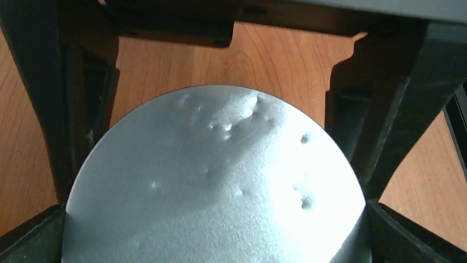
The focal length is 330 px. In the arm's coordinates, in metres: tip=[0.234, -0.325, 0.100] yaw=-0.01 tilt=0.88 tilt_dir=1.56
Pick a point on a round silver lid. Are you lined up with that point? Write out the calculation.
Round silver lid: at (215, 198)
Going straight down, the gripper lands at: (217, 226)
Error right in the picture ≈ -0.001 m
Error up in the picture ≈ 0.007 m
Picture right, in the arm's axes = (cos(yaw), sin(yaw)) = (cos(-0.01), sin(-0.01)) = (1.000, -0.010)
Picture up, in the arm's axes = (-sin(yaw), cos(yaw)) = (0.010, 1.000)
Move = error right × picture right + error up × picture up = -0.001 × (1.000, -0.010) + 0.007 × (0.010, 1.000) = (-0.001, 0.007) m
Target = tip + move = (0.234, -0.325) + (-0.001, 0.007) = (0.233, -0.318) m
Distance to move = √((-0.001)² + 0.007²) = 0.007 m
Lined up (within 0.02 m)? 0.007 < 0.02, so yes
